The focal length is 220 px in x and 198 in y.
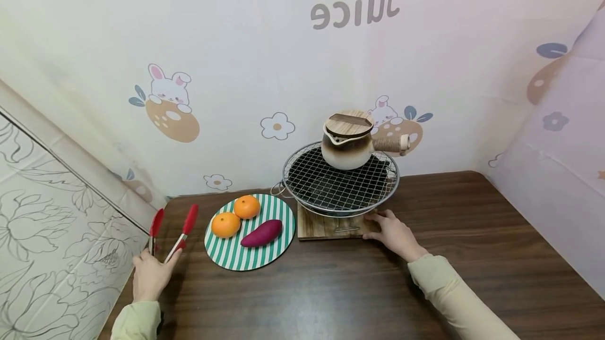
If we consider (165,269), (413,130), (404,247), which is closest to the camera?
(404,247)

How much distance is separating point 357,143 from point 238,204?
0.373 meters

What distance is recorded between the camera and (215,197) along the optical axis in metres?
0.699

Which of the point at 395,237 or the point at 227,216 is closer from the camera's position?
the point at 395,237

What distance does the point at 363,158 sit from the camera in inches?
18.83

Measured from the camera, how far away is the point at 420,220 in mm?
562

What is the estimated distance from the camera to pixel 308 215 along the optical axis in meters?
0.600

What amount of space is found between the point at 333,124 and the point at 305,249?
345mm

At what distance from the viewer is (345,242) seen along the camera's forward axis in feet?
1.827

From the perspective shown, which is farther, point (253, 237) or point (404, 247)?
point (253, 237)

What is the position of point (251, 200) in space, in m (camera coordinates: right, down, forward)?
(-0.124, 0.096, 0.630)

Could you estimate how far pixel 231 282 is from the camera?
0.516 m

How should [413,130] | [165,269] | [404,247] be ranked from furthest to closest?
[413,130] → [165,269] → [404,247]

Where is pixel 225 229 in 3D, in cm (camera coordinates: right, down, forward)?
(-18.5, 17.4, 58.8)

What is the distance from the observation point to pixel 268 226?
567 millimetres

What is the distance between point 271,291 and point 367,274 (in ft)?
0.715

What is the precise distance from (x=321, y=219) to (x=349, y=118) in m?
0.299

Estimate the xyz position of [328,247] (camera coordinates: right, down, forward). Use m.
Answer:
(0.084, 0.214, 0.553)

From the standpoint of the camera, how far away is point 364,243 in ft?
1.796

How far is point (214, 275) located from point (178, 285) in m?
0.088

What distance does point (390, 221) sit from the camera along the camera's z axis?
0.487 metres

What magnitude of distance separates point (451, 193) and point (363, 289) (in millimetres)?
387
